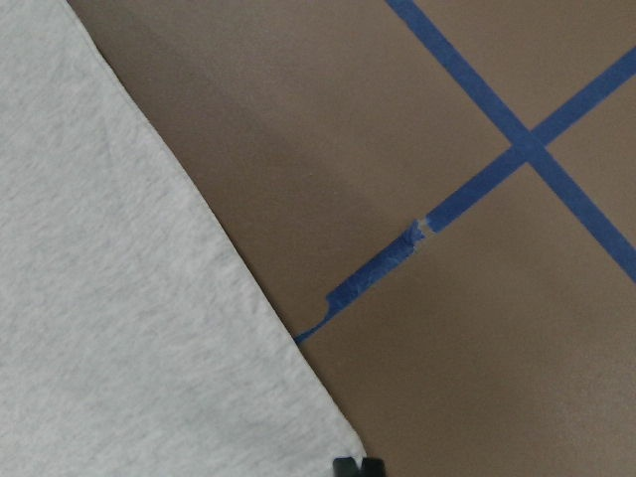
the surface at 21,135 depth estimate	244 mm
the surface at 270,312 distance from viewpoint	215 mm
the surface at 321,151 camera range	225 mm
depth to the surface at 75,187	238 mm
